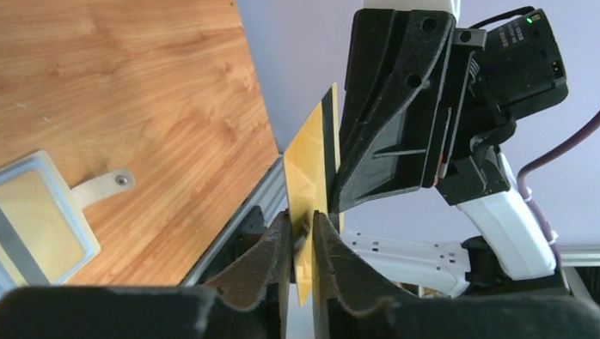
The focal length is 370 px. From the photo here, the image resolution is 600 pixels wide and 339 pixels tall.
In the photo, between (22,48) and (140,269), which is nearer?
(22,48)

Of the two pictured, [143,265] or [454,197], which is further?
[143,265]

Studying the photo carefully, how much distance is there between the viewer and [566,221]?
72.2cm

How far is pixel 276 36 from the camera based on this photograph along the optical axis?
71.1 centimetres

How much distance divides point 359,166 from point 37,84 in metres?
0.288

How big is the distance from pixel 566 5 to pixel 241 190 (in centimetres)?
59.3

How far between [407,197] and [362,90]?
0.629 meters

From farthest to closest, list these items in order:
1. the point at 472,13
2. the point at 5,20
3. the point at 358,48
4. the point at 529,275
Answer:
the point at 472,13 → the point at 529,275 → the point at 5,20 → the point at 358,48

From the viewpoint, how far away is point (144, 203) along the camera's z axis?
409 mm

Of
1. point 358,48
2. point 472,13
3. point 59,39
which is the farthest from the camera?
point 472,13

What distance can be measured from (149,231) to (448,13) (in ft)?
1.178

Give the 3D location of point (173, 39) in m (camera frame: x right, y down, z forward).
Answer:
(-0.164, -0.168, 0.485)

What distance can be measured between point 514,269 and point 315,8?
1.724ft

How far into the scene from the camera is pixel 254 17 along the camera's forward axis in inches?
27.73

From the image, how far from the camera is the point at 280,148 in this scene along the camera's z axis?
814 mm

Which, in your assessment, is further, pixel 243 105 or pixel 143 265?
pixel 243 105

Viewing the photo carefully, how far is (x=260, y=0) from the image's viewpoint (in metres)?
0.689

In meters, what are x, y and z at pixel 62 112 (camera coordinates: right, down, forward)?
(-0.209, -0.050, 0.328)

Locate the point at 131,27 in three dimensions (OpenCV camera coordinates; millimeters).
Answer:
(-188, -159, 418)

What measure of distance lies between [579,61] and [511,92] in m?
0.462

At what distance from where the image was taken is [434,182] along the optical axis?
0.734 ft

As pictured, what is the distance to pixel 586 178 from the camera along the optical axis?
67.7cm

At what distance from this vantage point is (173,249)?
443 mm
